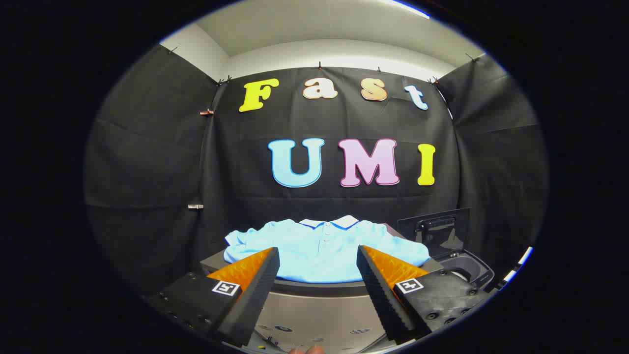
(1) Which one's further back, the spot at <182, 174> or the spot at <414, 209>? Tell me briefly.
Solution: The spot at <414, 209>, by depth.
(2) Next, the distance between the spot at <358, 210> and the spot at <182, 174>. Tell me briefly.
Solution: Somewhere around 1.091 metres.
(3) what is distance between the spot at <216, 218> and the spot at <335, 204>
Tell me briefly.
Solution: Looks like 0.760 metres.
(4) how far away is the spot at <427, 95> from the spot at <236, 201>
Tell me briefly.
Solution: I'd say 1.711 metres.
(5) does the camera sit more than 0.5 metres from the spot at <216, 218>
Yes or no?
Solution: Yes
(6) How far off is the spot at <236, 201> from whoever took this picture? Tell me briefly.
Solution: Around 0.915 metres.
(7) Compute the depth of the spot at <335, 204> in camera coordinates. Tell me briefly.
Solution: Approximately 0.900 metres.
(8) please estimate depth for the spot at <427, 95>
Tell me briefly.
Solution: Close to 0.896 metres.
